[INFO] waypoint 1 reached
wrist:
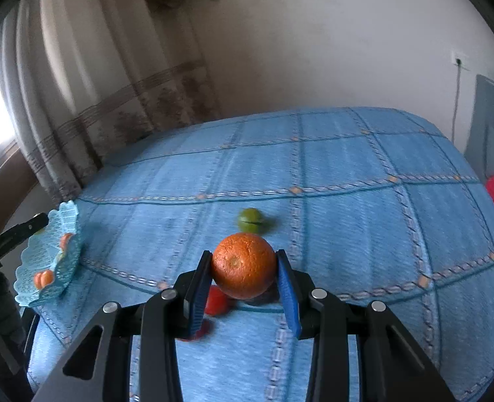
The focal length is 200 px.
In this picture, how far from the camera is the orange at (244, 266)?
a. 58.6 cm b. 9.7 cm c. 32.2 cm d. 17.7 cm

b

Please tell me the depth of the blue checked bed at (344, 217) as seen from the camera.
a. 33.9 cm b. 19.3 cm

b

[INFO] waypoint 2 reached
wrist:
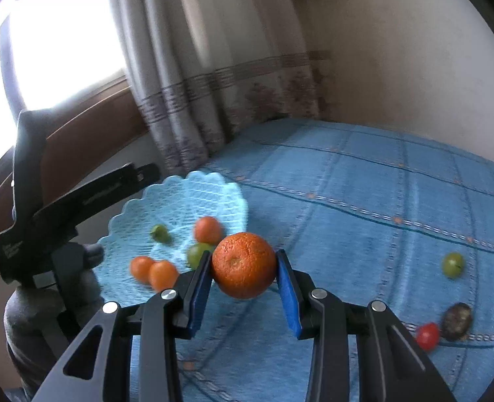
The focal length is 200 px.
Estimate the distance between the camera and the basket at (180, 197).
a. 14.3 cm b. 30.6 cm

b

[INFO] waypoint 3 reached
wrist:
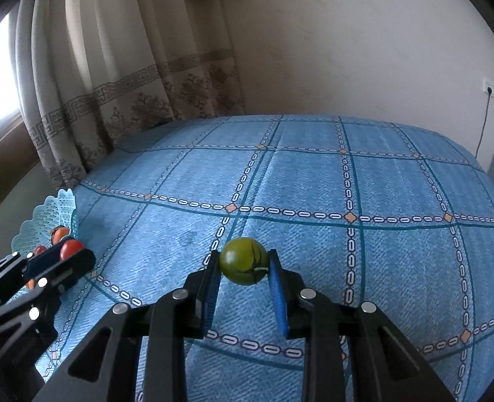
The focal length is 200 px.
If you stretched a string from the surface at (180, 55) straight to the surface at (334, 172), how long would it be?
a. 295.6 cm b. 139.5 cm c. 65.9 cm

c

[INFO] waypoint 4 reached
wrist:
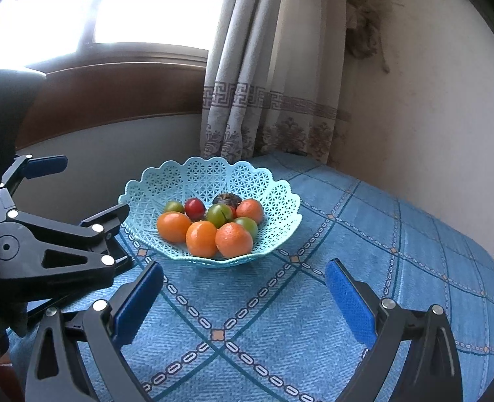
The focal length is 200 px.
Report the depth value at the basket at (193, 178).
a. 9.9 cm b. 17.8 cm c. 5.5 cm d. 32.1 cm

d

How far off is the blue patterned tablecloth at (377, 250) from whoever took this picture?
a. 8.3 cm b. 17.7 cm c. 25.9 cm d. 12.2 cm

c

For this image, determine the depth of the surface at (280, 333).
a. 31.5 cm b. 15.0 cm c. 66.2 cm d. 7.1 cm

b

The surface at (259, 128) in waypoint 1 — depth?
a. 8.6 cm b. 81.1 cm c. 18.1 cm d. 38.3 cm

d

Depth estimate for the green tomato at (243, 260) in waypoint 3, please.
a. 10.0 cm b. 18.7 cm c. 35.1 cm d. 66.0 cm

a

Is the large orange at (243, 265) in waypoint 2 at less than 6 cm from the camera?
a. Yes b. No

b

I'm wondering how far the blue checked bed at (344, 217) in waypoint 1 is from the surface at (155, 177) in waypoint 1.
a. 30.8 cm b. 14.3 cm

a

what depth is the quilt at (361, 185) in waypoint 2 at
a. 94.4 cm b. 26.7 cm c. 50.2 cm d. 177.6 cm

b

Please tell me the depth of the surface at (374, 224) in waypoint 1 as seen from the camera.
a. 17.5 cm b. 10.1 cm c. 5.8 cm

a

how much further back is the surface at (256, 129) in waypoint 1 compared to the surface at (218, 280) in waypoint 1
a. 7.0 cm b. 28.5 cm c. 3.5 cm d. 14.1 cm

b

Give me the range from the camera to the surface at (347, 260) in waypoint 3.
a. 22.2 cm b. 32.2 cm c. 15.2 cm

c

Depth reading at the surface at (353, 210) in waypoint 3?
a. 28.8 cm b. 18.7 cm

b

